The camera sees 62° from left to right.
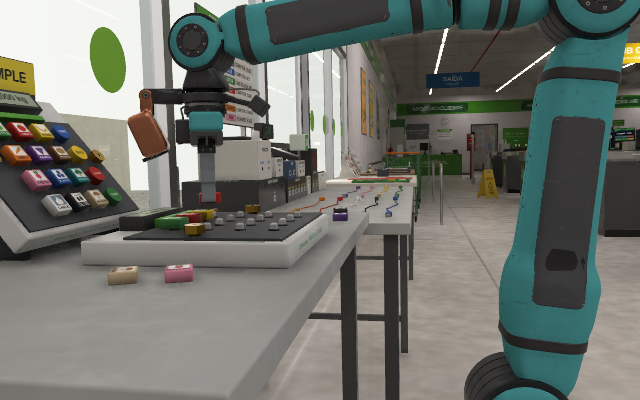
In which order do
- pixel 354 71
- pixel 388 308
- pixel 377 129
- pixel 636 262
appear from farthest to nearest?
pixel 377 129 > pixel 354 71 > pixel 636 262 > pixel 388 308

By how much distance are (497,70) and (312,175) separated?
17.318 meters

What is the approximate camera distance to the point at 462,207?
9594mm

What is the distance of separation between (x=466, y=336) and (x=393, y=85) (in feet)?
58.440

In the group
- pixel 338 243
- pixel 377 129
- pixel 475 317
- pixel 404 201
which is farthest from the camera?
pixel 377 129

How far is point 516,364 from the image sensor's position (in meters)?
0.739

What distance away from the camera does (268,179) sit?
5.459 ft

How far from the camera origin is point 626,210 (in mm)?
5968

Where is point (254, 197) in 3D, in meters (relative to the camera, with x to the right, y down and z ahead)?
(-0.192, -0.007, 1.556)

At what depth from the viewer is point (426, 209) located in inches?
369.98

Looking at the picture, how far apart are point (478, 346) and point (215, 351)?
8.657ft

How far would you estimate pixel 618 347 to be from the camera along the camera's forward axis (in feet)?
8.950

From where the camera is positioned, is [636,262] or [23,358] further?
[636,262]

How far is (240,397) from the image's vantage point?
346mm

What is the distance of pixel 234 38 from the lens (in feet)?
2.503

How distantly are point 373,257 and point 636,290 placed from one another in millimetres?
1906

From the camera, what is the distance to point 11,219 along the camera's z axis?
2.410 feet

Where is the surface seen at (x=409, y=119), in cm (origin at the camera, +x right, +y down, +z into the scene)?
(378.4, -340.4, 2246.9)

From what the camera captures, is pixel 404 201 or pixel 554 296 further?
pixel 404 201

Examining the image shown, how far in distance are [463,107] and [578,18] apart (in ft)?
73.353

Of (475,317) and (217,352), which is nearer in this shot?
(217,352)

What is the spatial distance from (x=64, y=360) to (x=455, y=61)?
16755 millimetres

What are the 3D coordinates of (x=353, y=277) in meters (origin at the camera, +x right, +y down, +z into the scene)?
(0.080, 0.186, 1.277)
